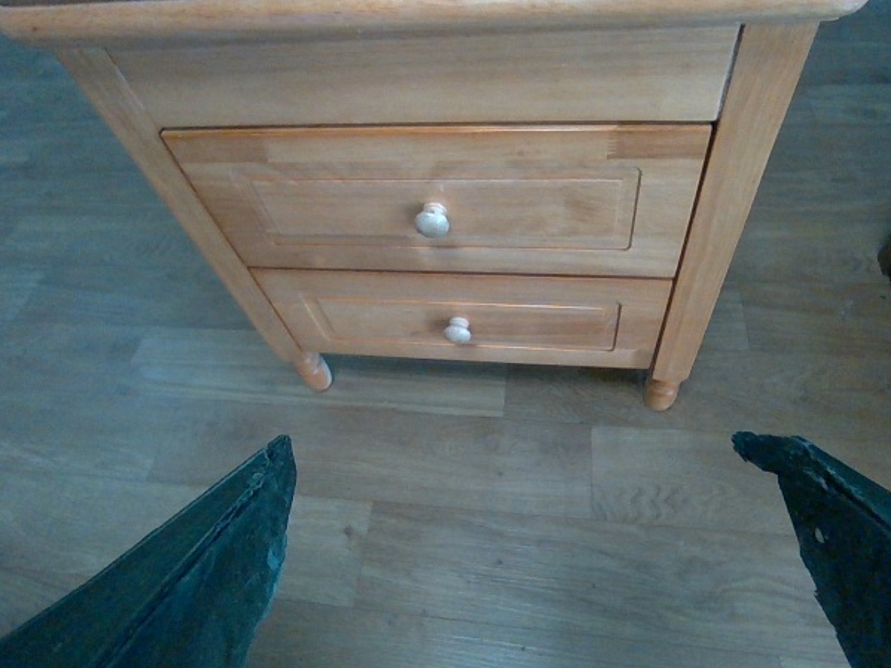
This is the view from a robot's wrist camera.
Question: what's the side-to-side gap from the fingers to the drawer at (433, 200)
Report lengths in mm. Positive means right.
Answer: -40

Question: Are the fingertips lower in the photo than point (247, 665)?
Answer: no

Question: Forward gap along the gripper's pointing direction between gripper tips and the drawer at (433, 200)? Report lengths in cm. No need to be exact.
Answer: 33

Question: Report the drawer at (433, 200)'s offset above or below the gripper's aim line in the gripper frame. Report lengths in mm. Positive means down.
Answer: 69

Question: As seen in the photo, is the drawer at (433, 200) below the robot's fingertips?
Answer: no

